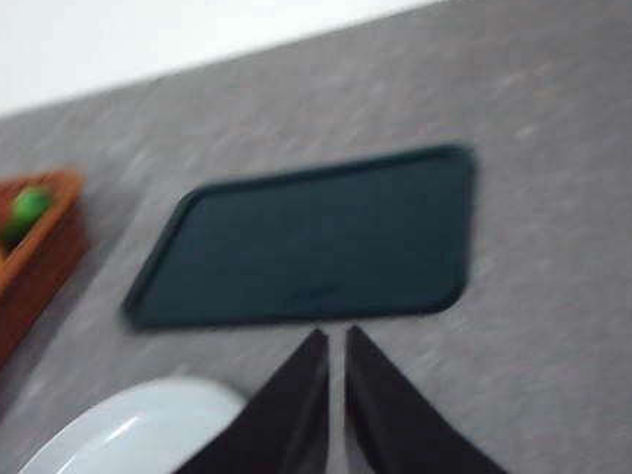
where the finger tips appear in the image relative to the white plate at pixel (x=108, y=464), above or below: Above
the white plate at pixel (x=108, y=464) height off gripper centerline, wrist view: Down by 22.5cm
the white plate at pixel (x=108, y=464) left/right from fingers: Left by 13.5cm
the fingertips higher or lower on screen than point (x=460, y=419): Higher
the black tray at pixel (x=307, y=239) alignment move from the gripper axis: Left by 1.9cm / down by 13.8cm
